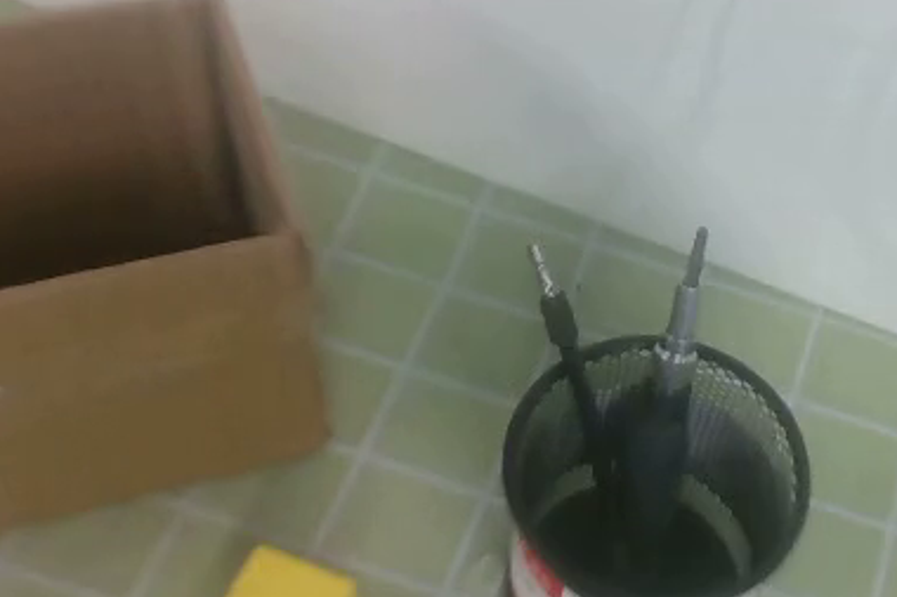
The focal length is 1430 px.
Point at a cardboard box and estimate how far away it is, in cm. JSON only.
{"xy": [36, 383], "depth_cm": 43.8}
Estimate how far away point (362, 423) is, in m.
0.543
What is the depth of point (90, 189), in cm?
54.1
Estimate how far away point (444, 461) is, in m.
0.536
